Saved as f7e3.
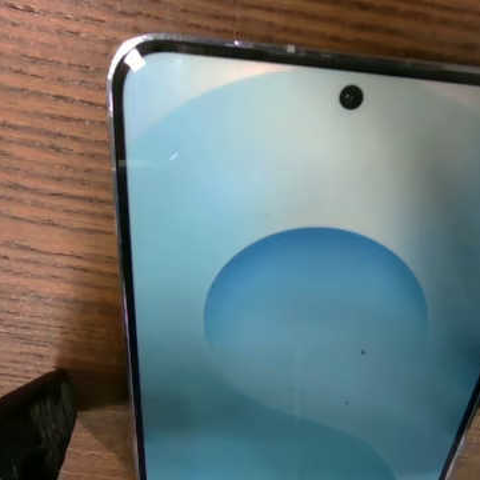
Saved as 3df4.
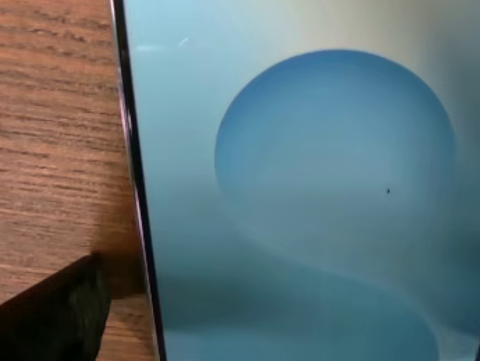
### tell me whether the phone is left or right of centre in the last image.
right

